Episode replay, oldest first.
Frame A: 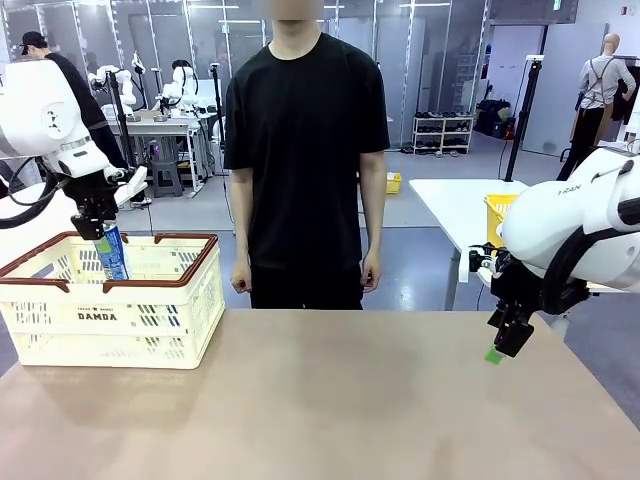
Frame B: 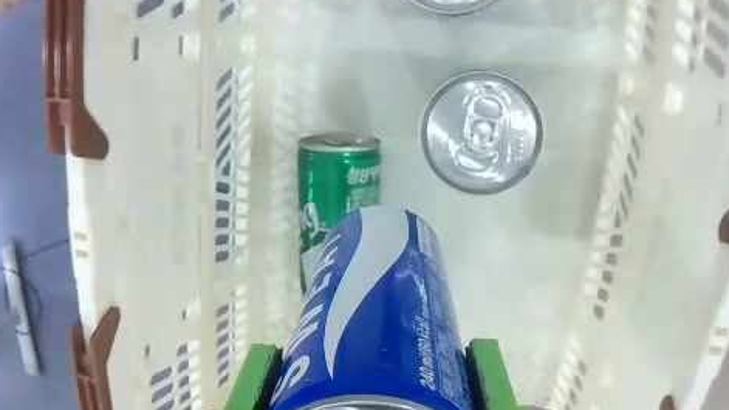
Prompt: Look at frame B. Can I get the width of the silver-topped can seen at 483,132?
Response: 0.050 meters

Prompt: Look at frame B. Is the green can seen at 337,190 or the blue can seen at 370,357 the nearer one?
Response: the blue can

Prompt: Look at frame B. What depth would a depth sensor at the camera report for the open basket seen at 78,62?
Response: 0.180 meters

